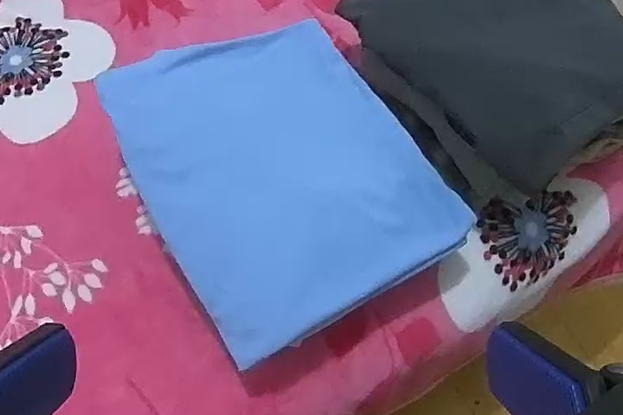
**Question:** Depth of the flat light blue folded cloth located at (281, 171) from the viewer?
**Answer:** About 55.0 cm.

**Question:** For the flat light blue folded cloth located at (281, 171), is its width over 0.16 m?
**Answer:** Yes.

